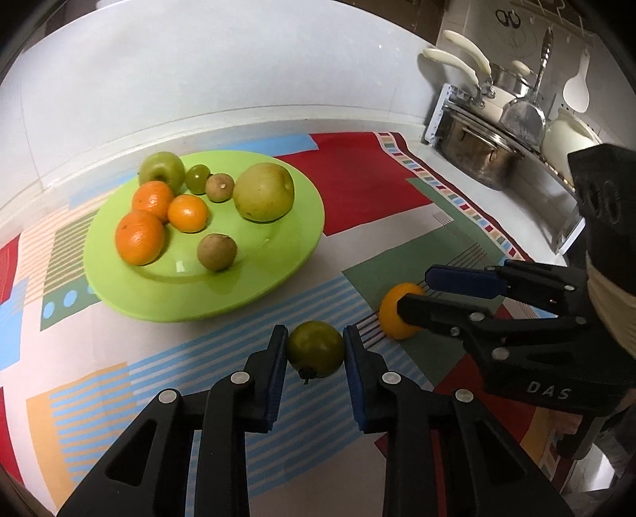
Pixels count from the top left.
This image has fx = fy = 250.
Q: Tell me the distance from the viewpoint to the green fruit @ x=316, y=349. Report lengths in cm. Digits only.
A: 10.3
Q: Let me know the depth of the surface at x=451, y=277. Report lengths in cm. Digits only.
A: 14.6
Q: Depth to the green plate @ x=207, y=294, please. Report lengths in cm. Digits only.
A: 13.9
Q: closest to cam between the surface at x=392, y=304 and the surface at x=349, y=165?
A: surface at x=392, y=304
